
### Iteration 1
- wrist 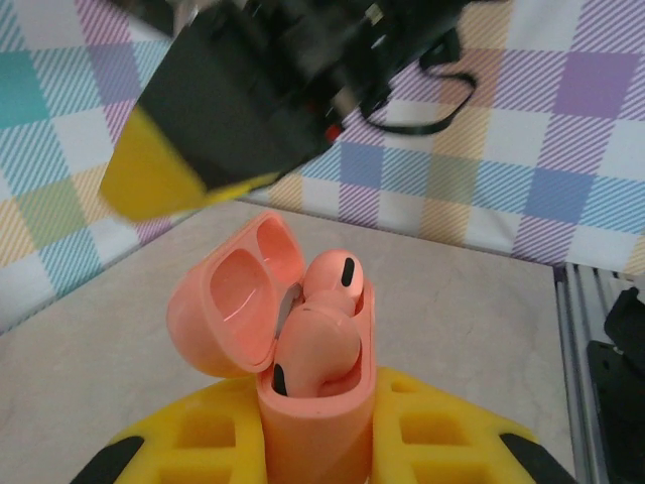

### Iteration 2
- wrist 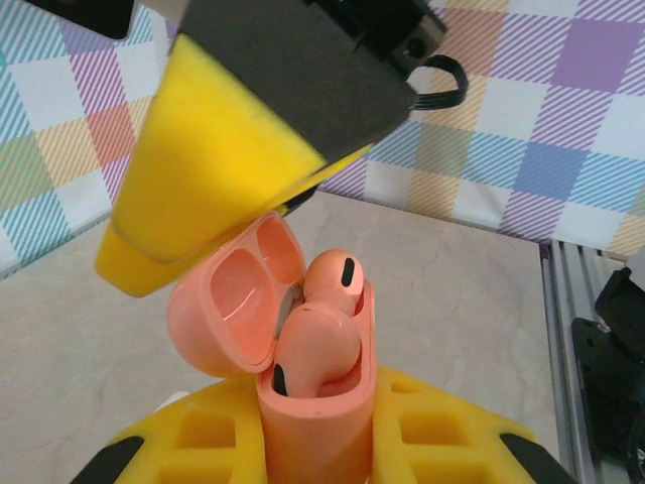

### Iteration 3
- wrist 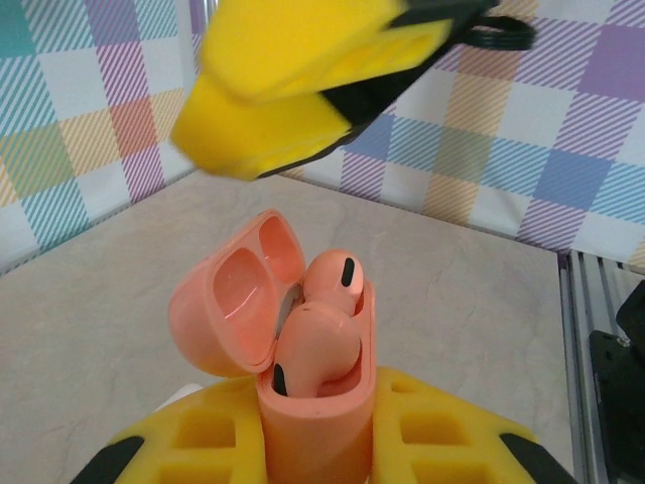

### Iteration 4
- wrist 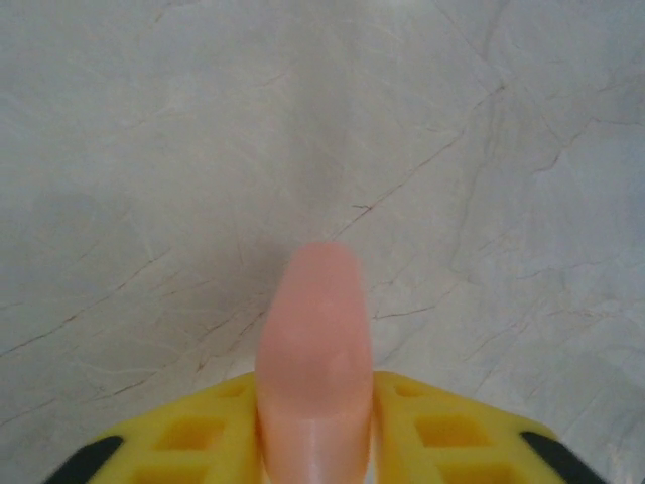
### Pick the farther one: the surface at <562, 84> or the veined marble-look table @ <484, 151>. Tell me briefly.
The surface at <562, 84> is the farther one.

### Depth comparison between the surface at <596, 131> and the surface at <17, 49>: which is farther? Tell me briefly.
Farther: the surface at <596, 131>

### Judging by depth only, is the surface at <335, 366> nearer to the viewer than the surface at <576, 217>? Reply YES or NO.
YES

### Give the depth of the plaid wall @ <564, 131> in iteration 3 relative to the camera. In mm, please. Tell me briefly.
Maybe 609mm.

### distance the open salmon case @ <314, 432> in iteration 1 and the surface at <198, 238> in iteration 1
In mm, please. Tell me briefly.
Roughly 753mm.

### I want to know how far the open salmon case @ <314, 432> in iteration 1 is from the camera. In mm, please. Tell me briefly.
It's roughly 62mm from the lens.

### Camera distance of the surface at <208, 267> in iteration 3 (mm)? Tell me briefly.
Around 66mm.

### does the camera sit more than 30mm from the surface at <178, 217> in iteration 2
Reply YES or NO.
YES

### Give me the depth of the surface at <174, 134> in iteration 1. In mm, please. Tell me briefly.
Roughly 131mm from the viewpoint.

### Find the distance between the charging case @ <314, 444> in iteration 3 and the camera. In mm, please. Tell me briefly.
About 63mm.

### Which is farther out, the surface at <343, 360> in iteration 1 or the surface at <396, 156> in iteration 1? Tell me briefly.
The surface at <396, 156> in iteration 1.

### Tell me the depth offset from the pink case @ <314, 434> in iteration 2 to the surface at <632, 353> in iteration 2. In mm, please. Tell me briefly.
About 333mm further away.

